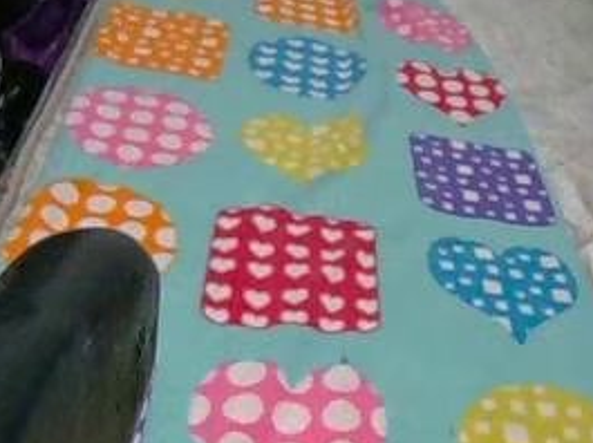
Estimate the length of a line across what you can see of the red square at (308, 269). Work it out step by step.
True span ~ 12.6 cm
Endpoints: (208, 263), (376, 274)
Span in pixels = sqrt((376 - 208)**2 + (274 - 263)**2) = 168 px
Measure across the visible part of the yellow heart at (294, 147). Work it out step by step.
True span ~ 10.9 cm
Endpoints: (249, 147), (365, 147)
Span in pixels = 365 - 249 = 116 px
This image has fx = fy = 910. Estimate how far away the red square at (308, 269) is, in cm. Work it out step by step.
Depth = focal length * true span / span in pixels = 910 * 12.6 / 168 = 68.2 cm
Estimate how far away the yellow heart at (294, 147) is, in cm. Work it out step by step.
Depth = focal length * true span / span in pixels = 910 * 10.9 / 116 = 85.5 cm
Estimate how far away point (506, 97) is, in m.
1.010
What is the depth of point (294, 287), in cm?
66.7
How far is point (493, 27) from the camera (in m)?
1.176
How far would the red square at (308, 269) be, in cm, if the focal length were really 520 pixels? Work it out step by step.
Depth = focal length * true span / span in pixels = 520 * 12.6 / 168 = 39.0 cm
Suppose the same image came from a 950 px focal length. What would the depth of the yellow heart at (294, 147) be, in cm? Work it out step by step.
Depth = focal length * true span / span in pixels = 950 * 10.9 / 116 = 89.3 cm
